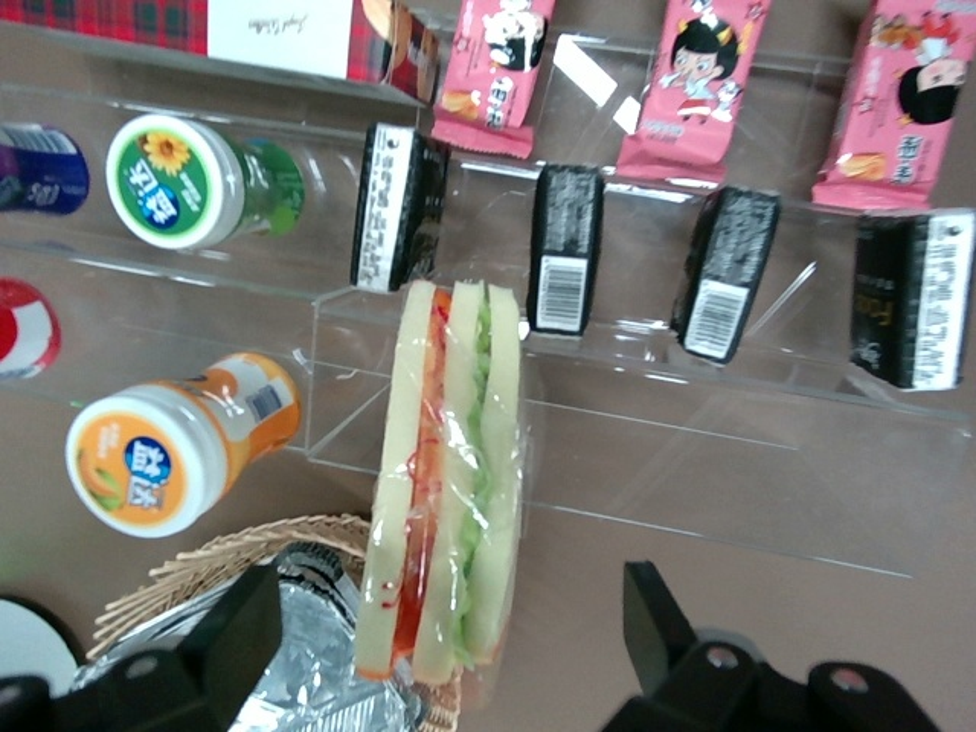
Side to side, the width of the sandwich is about 5 centimetres.
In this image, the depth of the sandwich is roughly 19 centimetres.
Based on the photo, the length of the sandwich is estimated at 15 centimetres.
